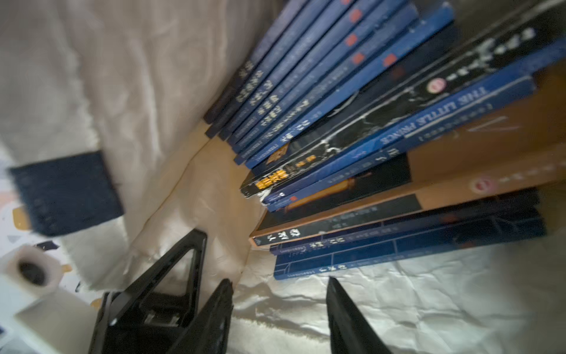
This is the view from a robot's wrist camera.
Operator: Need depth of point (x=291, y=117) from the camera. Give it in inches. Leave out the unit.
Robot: 7
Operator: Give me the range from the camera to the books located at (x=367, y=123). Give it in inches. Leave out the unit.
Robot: 5
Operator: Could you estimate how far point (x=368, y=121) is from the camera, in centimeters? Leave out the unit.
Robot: 13
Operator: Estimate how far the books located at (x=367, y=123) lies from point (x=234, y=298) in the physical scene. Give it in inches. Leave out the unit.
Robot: 8
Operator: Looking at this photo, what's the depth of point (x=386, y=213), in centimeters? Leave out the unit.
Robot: 13
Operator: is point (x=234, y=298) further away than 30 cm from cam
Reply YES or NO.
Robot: NO.
